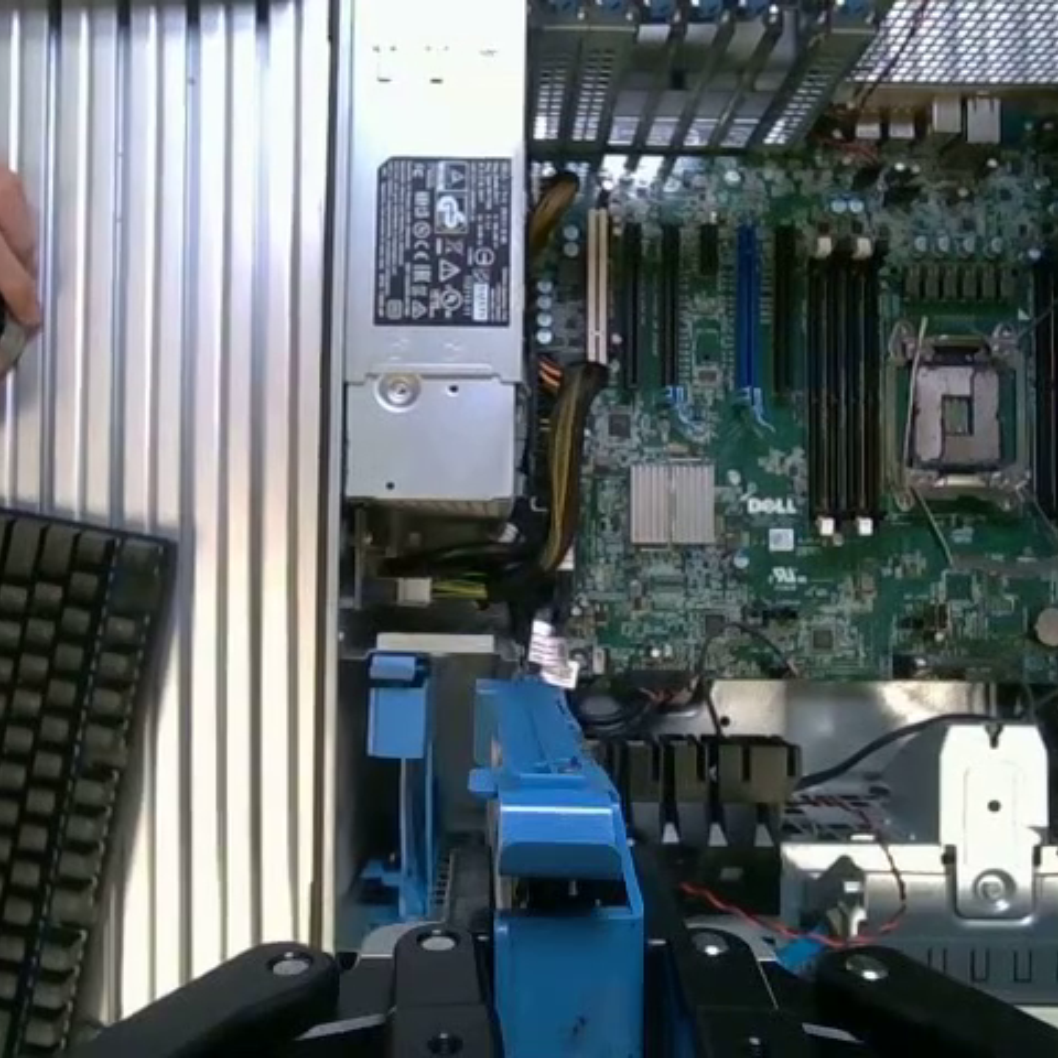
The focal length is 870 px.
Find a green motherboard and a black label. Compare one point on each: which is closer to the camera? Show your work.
Green motherboard: at (761, 490), depth: about 46.1 cm
Black label: at (444, 208), depth: about 32.1 cm
Comparison: 32.1 < 46.1
Closer to the camera: black label
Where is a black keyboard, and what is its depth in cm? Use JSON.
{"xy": [40, 618], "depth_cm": 44.9}
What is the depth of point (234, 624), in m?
0.486
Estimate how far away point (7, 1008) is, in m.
0.441
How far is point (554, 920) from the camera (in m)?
0.103
